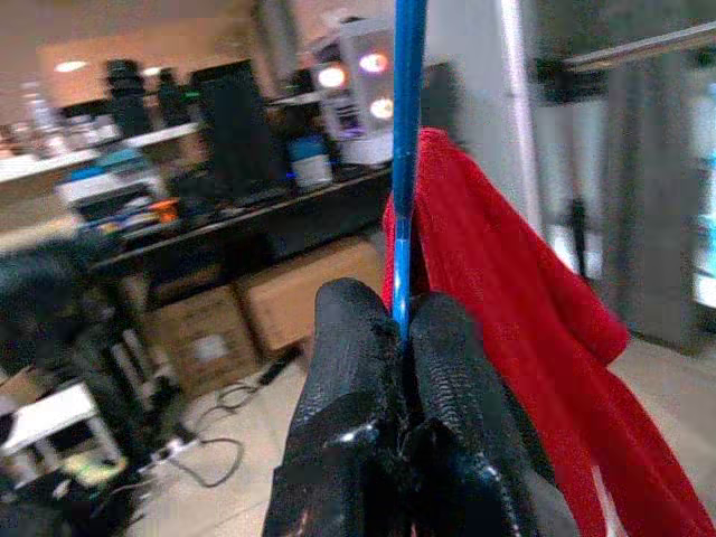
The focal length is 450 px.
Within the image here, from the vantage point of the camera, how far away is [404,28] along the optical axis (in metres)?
0.069

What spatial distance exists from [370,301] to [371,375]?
0.066ft

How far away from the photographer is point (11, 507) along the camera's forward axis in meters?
0.911

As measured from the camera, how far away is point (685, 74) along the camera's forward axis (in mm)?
981

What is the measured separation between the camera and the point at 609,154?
3.515 ft

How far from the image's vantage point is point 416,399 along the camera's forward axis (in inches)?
2.76

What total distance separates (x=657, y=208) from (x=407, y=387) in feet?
3.805

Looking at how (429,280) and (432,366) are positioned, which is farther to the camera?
(429,280)

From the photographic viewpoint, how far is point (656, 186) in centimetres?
100.2

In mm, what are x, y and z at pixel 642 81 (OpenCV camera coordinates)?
(611, -400, 965)

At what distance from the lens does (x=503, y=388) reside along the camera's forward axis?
0.069m

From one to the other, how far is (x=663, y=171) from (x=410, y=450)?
1168 millimetres

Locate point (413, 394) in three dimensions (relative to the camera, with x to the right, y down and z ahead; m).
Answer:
(0.009, 0.020, 0.071)

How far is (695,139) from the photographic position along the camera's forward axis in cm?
101.6

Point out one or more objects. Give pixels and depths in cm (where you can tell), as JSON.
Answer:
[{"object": "red garment", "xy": [505, 326]}, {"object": "bar", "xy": [404, 168], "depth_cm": 8.3}]
